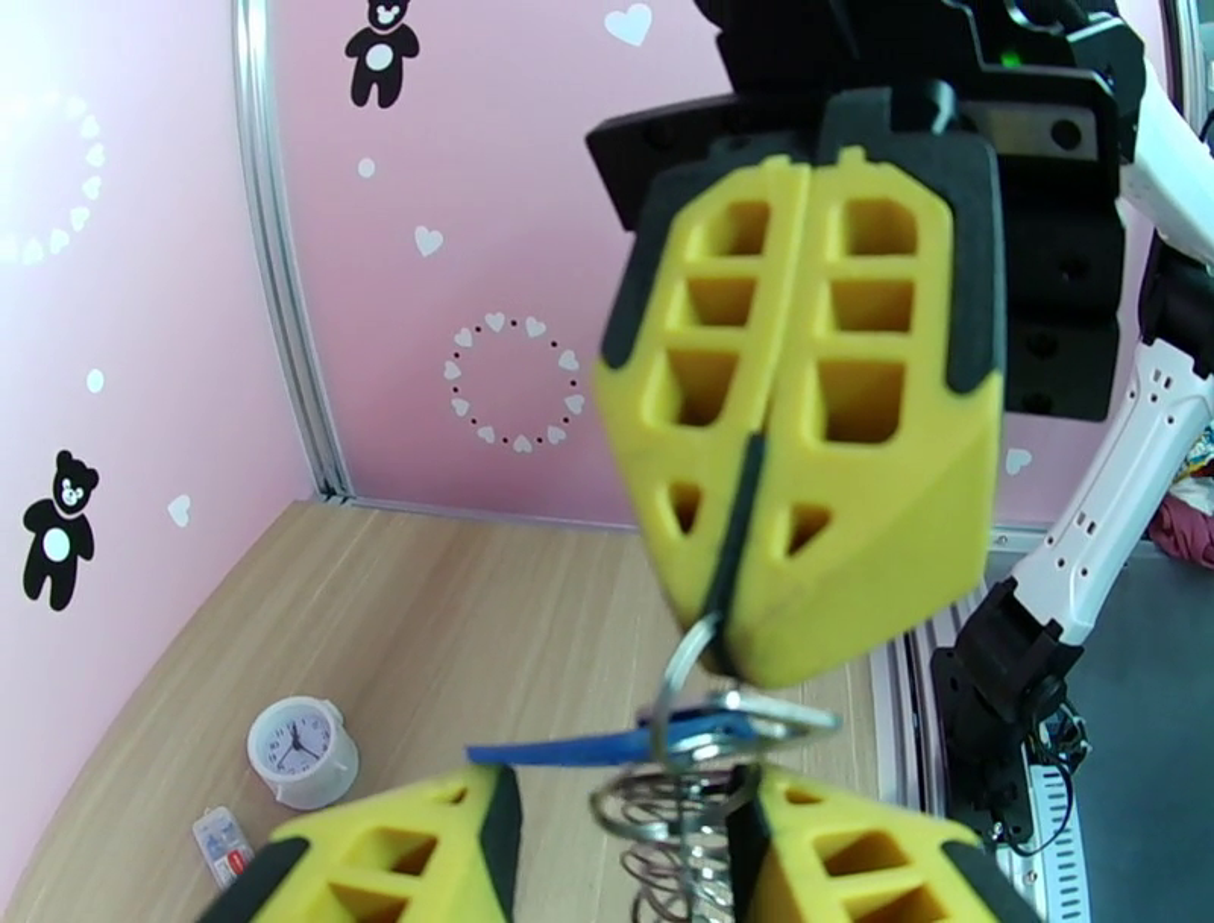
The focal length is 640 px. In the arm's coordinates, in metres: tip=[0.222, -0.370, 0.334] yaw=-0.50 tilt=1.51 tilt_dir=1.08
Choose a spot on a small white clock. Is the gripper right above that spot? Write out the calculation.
Small white clock: pixel (301, 749)
Where the gripper would land: below the picture
Error right in the picture: about -0.273 m
Error up in the picture: about 0.191 m
Picture right, in the arm's axes = (cos(yaw), sin(yaw)) = (cos(-0.50), sin(-0.50)) = (0.878, -0.479)
Picture up, in the arm's axes = (-sin(yaw), cos(yaw)) = (0.479, 0.878)
Move = error right * picture right + error up * picture up = -0.273 * (0.878, -0.479) + 0.191 * (0.479, 0.878) = (-0.148, 0.298) m
Goal = tip + move = (0.222, -0.370) + (-0.148, 0.298) = (0.074, -0.072) m
Length of the move = sqrt((-0.148)^2 + 0.298^2) = 0.333 m
Lined up (within 0.02 m)? 0.333 >= 0.02, so no
